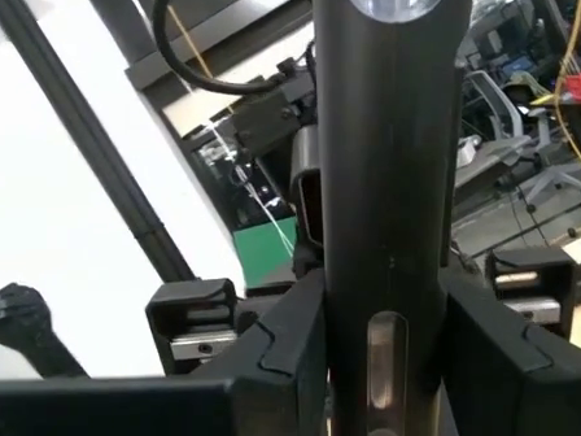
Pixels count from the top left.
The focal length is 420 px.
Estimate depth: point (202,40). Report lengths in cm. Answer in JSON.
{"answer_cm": 351.1}

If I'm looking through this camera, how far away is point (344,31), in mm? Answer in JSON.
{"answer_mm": 65}

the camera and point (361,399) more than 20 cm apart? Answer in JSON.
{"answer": false}

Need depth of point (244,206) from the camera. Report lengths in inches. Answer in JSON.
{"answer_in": 159.1}

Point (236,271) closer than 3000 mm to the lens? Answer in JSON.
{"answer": false}

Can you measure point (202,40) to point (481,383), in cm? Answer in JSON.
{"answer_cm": 381.7}

